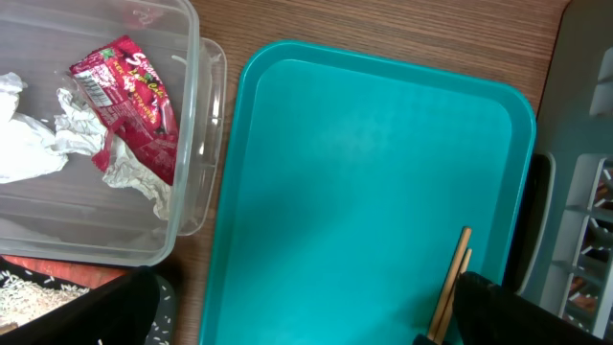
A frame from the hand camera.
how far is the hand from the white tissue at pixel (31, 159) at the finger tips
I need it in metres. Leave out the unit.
0.311

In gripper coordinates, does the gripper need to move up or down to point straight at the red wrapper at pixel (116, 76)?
up

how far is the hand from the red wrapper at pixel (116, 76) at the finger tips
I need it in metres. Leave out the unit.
0.269

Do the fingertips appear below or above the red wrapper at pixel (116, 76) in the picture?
below

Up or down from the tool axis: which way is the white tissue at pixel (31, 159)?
down

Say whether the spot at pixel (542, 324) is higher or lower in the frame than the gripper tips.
lower

